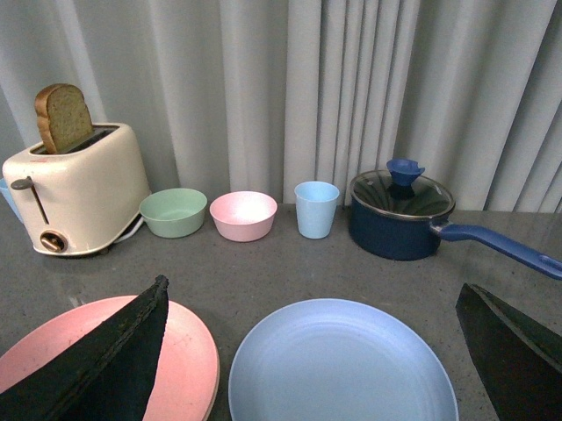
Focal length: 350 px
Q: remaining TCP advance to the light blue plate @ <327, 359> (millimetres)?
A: 188 millimetres
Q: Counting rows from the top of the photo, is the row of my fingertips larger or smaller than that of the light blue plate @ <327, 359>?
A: smaller
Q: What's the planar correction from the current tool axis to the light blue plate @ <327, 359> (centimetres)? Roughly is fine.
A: 4 centimetres to the right, 28 centimetres down
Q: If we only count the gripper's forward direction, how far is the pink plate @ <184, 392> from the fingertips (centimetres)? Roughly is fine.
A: 14 centimetres
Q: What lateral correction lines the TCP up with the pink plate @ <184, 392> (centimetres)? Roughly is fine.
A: 11 centimetres to the left
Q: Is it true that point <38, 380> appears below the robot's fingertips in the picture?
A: yes
